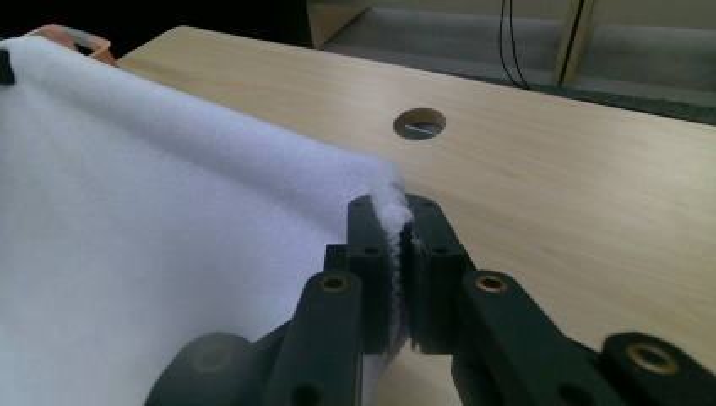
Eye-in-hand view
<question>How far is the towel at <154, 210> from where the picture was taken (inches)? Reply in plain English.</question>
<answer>Relative to the camera, the towel at <154, 210> sits at a depth of 7.1 in.</answer>
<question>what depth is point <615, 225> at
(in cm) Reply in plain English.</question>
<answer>From the lens, point <615, 225> is about 24.2 cm away.</answer>
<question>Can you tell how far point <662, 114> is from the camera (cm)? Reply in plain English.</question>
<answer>Point <662, 114> appears at a camera distance of 116.5 cm.</answer>
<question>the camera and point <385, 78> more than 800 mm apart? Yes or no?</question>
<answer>No</answer>
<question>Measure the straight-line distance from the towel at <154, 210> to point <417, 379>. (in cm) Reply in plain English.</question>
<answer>Measured in 3D, the distance from the towel at <154, 210> to point <417, 379> is 16.6 cm.</answer>
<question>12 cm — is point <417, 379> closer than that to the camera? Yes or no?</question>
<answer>No</answer>
